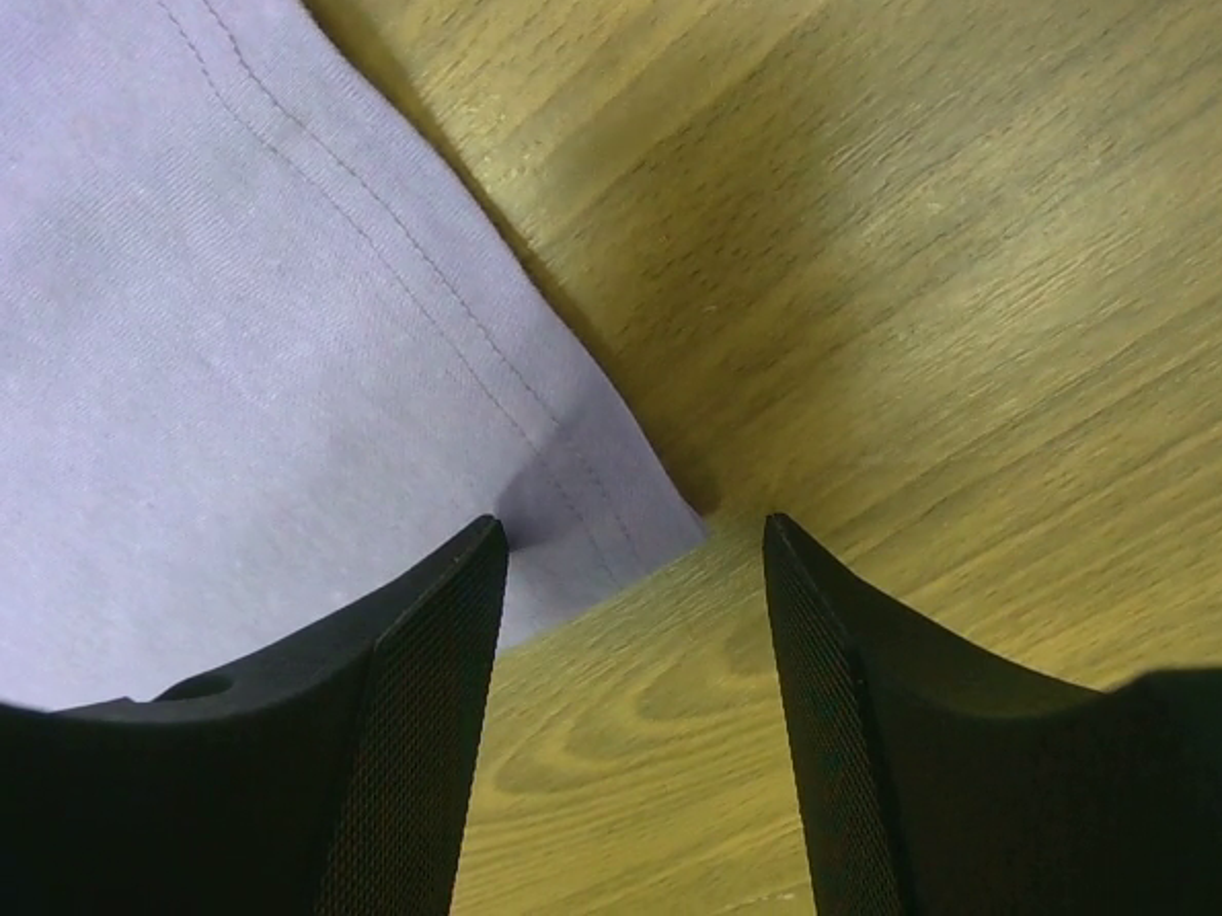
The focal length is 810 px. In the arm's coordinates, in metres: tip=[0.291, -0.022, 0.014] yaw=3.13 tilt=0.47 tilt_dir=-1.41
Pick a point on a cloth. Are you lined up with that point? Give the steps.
Cloth: at (284, 362)
Where the gripper would land: (632, 524)
Error right in the picture ≈ -0.062 m
Error up in the picture ≈ 0.032 m
Picture right, in the arm's axes = (cos(yaw), sin(yaw)) = (cos(3.13), sin(3.13)) = (-1.000, 0.012)
Picture up, in the arm's axes = (-sin(yaw), cos(yaw)) = (-0.012, -1.000)
Move = error right × picture right + error up × picture up = -0.062 × (-1.000, 0.012) + 0.032 × (-0.012, -1.000) = (0.062, -0.033) m
Target = tip + move = (0.291, -0.022) + (0.062, -0.033) = (0.353, -0.055) m
Length of the move = √(0.062² + (-0.033)²) = 0.070 m
Lined up (within 0.02 m)? 0.070 ≥ 0.02, so no
